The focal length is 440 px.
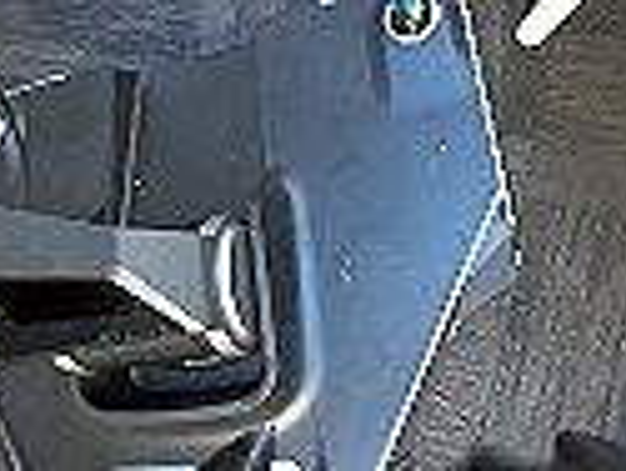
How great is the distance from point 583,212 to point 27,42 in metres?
1.112

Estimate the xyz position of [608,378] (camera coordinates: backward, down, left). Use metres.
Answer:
(-0.607, 0.210, -0.434)

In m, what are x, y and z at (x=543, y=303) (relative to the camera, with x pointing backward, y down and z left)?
(-0.640, 0.103, -0.351)

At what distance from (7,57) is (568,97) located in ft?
3.571

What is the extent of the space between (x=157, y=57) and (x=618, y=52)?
81.9 cm

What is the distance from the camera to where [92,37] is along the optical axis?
916 mm

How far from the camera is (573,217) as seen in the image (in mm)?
648

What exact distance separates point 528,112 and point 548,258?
237 millimetres

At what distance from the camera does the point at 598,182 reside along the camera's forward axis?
25.50 inches

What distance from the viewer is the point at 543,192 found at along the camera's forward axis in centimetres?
66.3

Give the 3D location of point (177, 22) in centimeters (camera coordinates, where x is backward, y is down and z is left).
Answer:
(-87.5, -41.6, 26.2)

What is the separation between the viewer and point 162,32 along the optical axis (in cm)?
88.0

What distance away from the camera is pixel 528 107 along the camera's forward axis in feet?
2.250

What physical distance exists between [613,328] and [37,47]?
1.184 m

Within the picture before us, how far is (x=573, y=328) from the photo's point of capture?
2.056 ft

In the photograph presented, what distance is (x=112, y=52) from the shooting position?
0.901 metres

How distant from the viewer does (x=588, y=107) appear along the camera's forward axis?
66.7 cm

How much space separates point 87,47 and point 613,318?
3.521 ft
